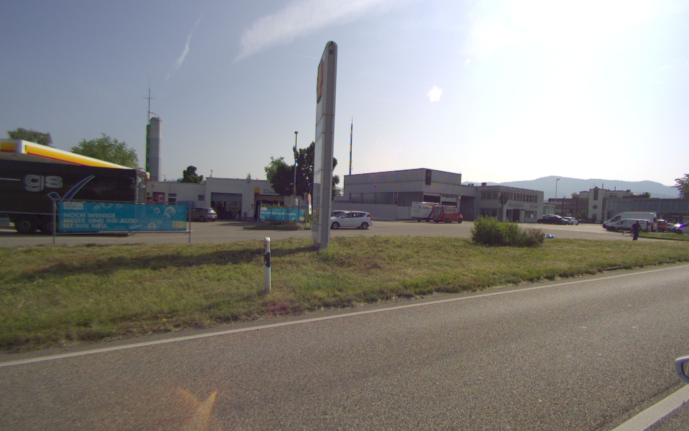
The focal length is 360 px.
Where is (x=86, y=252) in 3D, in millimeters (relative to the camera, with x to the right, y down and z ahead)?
(-6982, 958, 9696)

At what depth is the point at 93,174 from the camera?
20893mm

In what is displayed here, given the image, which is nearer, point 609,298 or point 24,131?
point 609,298

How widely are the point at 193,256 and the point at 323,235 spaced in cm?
437

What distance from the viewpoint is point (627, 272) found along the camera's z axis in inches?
425

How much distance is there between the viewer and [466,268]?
9169 millimetres

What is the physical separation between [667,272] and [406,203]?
2061 inches

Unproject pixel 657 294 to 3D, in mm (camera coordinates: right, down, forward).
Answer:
(6680, 1610, 7526)

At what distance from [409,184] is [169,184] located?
3775 centimetres

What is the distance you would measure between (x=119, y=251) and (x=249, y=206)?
113 ft

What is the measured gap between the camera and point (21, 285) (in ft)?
19.1

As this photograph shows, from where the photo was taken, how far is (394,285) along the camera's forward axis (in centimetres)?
727

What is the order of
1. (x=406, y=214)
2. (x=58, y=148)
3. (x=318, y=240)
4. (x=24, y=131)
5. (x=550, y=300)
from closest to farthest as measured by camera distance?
(x=550, y=300) < (x=318, y=240) < (x=58, y=148) < (x=406, y=214) < (x=24, y=131)

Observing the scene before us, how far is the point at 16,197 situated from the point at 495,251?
2522 cm

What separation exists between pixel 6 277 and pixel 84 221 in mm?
6835

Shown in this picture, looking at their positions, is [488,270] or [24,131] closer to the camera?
[488,270]

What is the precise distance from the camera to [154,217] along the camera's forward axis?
13.7 meters

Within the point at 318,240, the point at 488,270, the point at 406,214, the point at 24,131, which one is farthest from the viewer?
the point at 24,131

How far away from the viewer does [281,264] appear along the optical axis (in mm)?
9011

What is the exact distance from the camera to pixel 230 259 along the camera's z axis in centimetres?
982

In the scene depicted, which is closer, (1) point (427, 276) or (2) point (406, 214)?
(1) point (427, 276)

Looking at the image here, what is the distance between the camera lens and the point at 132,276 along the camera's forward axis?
7.07m

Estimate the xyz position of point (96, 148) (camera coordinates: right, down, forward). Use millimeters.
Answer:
(-48994, -12810, 70732)
